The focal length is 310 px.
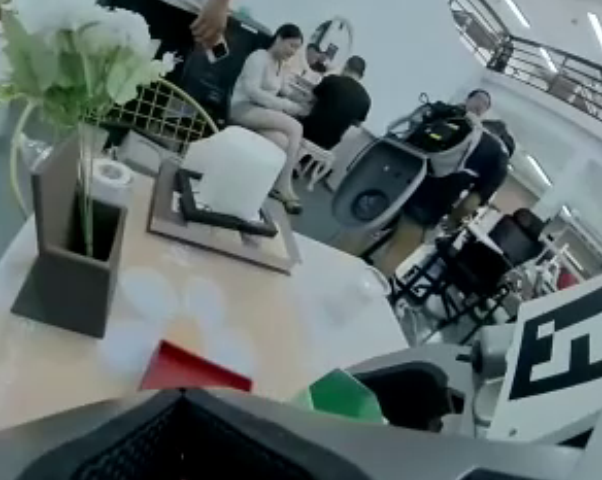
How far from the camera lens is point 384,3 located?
2783 mm

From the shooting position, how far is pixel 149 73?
0.24 m

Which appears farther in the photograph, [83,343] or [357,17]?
[357,17]

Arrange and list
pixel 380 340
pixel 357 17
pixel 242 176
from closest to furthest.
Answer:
pixel 242 176 < pixel 380 340 < pixel 357 17

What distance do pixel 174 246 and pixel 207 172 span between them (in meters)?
0.12

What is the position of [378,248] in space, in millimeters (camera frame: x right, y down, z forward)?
(421, 44, 1788)

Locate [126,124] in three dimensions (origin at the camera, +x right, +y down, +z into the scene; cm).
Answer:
(-38.6, -27.8, 61.5)

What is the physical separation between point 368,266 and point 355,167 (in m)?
0.97

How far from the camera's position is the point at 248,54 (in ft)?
7.07

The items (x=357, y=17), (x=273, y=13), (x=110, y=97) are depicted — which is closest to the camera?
(x=110, y=97)

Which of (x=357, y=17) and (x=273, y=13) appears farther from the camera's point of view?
(x=357, y=17)

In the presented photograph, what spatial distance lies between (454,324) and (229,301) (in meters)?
2.86

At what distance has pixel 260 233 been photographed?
0.47m

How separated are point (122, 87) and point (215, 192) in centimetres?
21.5

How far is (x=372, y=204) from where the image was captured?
1482 mm

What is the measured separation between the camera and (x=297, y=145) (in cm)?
202.0

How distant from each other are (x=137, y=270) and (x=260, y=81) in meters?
2.00

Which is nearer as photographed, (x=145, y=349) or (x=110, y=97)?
(x=110, y=97)

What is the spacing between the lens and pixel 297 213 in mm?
2245

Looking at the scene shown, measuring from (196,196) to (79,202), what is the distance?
0.22m

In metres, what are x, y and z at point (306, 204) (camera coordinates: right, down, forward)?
(0.045, -0.274, 2.518)

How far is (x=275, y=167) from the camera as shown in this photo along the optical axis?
1.385 feet

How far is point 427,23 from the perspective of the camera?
306.5 centimetres
